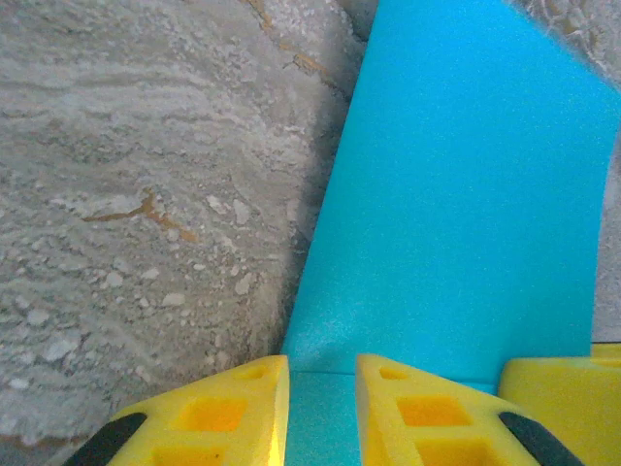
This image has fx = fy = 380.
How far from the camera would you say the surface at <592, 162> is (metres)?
0.127 m

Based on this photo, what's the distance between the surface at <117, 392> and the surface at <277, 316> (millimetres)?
38 mm

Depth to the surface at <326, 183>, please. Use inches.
3.7 in

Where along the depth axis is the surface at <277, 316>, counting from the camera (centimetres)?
9.5 cm

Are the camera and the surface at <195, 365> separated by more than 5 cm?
yes

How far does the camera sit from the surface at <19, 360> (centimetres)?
7.2 cm

